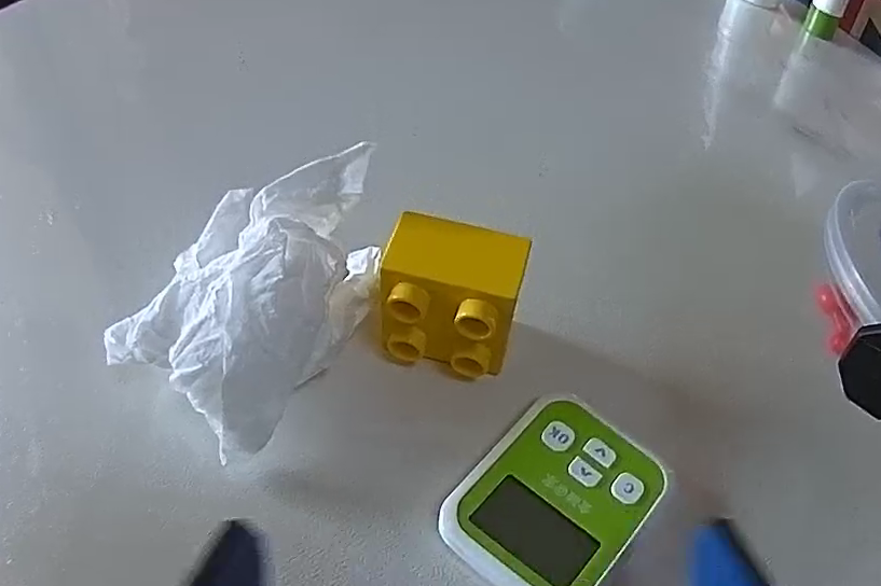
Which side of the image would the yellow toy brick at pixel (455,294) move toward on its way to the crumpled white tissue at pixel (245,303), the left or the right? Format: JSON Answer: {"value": "left"}
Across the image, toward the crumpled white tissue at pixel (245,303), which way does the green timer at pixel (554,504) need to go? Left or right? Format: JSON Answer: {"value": "left"}
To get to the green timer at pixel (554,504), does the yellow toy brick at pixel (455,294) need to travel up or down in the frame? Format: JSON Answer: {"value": "down"}
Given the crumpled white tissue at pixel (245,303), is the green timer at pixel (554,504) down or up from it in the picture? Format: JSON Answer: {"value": "down"}
